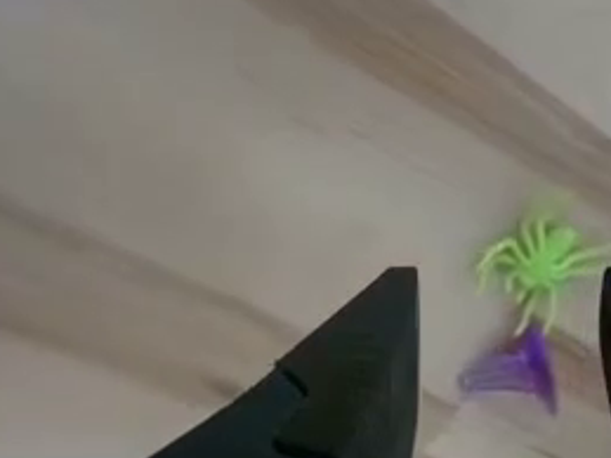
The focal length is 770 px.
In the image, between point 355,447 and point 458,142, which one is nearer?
point 355,447

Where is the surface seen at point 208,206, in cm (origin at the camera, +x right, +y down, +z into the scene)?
(-1.8, -0.5, 15.6)

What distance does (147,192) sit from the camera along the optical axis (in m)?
0.153

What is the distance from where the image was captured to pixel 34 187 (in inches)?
5.92

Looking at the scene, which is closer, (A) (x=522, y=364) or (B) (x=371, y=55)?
(B) (x=371, y=55)

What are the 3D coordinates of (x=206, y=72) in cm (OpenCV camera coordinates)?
(-1.8, -2.9, 14.6)

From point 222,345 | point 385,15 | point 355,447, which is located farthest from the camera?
point 222,345

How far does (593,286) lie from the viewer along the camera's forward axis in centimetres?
17.4

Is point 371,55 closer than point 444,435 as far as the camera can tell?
Yes

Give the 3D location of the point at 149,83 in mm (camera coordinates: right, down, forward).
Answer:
(-27, -27, 146)

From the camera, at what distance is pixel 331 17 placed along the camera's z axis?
14.5 centimetres

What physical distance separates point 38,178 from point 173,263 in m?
0.029

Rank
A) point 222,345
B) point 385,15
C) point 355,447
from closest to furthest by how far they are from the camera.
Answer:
1. point 355,447
2. point 385,15
3. point 222,345

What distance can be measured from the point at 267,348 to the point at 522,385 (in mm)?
63

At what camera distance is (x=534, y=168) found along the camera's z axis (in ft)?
0.530

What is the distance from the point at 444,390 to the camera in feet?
0.588

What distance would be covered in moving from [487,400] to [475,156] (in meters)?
0.062

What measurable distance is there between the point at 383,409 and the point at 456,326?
0.103m

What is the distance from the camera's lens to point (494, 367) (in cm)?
17.9

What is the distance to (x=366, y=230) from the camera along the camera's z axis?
0.162 meters

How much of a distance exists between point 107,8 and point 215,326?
2.59 inches

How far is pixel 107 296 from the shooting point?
160mm

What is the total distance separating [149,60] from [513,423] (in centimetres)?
11.9
